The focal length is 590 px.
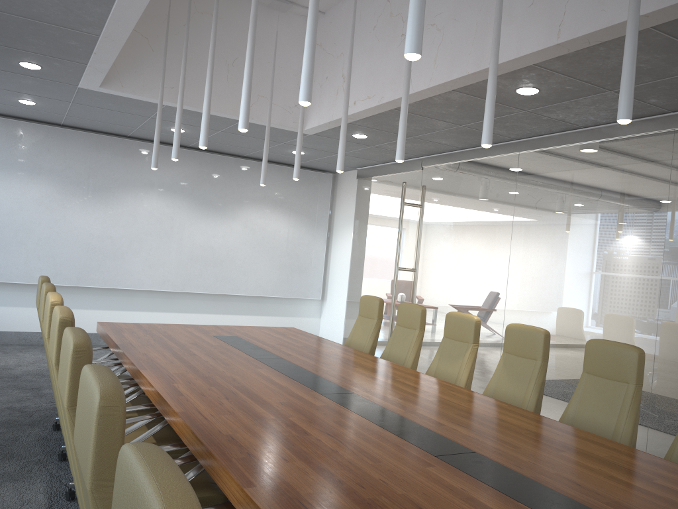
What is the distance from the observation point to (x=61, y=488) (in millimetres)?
4159

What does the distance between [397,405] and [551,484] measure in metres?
1.30

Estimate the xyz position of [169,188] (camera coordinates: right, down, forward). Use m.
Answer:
(-2.90, -1.13, 10.05)

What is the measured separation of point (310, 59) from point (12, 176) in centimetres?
746

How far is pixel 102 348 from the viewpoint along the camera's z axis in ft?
18.8

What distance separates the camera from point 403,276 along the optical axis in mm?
9375

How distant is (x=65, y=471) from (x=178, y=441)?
3.66 ft

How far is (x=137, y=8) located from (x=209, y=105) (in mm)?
935

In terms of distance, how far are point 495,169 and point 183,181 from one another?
5.33 metres

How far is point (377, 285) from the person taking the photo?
1003cm

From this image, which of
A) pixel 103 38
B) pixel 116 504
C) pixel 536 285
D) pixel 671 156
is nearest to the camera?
pixel 116 504

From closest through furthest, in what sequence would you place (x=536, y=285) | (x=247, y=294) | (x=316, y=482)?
(x=316, y=482) < (x=536, y=285) < (x=247, y=294)

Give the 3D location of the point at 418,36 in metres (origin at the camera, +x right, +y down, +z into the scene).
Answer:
(0.31, -0.86, 2.32)

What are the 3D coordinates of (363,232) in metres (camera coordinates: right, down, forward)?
(0.44, -0.39, 10.58)

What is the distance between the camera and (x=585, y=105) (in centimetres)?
570

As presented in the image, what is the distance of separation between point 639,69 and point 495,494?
371cm

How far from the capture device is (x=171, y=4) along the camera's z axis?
7.04 m

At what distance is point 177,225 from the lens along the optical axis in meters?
10.1

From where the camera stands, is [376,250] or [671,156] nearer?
[671,156]

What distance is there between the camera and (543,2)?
439cm

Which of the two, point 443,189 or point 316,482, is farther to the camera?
point 443,189

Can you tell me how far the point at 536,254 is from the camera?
703cm

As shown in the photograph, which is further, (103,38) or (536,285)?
(536,285)
